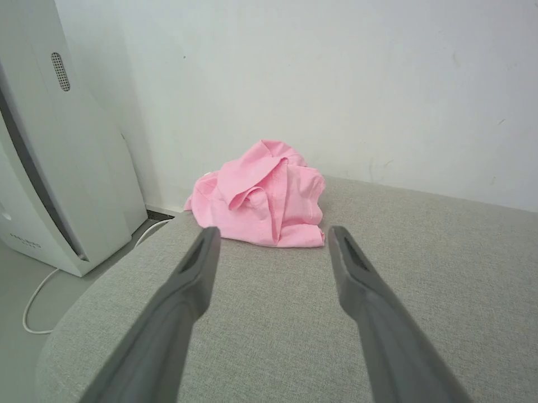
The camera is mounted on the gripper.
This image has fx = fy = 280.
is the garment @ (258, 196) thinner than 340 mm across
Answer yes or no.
yes
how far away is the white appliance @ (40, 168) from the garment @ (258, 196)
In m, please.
0.628 m
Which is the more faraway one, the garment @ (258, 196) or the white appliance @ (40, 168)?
Probably the white appliance.
